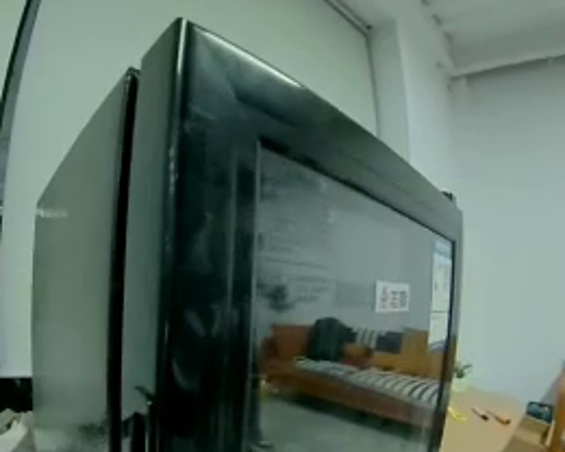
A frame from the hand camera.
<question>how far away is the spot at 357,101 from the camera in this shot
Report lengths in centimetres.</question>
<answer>Roughly 181 centimetres</answer>
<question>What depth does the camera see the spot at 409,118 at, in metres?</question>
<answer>Roughly 1.85 metres</answer>
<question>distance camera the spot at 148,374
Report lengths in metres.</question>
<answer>Roughly 0.09 metres</answer>
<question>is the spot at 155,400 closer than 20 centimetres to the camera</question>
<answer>Yes</answer>
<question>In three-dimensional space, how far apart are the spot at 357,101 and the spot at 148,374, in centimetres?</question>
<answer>Roughly 192 centimetres</answer>
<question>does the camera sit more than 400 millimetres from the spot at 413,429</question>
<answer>No</answer>
